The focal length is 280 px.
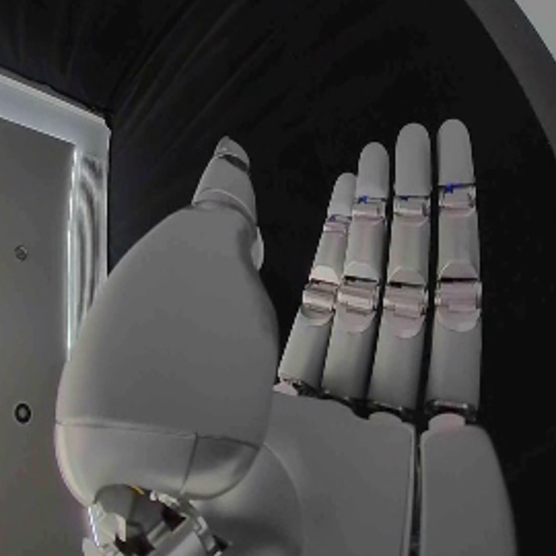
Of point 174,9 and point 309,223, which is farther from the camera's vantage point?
point 174,9

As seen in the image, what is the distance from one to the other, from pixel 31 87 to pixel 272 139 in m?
1.531

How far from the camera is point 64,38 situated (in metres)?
0.910

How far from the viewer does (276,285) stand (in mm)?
667

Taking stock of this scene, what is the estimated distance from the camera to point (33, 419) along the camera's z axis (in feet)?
3.040

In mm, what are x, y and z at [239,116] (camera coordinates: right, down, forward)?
(-111, -379, 756)

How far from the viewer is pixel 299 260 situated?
63.1cm

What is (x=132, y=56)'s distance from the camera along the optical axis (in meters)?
1.133

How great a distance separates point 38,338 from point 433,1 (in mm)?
1731

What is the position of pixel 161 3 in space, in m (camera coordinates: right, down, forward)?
(-0.525, -0.979, 0.937)

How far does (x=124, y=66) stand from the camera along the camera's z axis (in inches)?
46.03

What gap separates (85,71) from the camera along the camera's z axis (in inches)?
43.65

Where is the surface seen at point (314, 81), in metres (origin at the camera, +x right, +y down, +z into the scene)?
(0.091, -0.381, 0.608)

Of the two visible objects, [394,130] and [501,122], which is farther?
[394,130]

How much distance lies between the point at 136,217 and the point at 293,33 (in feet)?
2.885

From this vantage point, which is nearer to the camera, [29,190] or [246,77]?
[246,77]

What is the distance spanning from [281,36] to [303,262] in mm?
519

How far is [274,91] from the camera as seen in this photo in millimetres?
679

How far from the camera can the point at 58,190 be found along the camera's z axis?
1159mm

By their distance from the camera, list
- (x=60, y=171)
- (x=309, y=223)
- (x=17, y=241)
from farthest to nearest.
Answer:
(x=60, y=171)
(x=17, y=241)
(x=309, y=223)

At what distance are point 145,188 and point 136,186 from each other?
0.286 feet

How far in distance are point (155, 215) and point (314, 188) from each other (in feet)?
2.294

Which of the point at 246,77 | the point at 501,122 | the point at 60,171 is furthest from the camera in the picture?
the point at 60,171
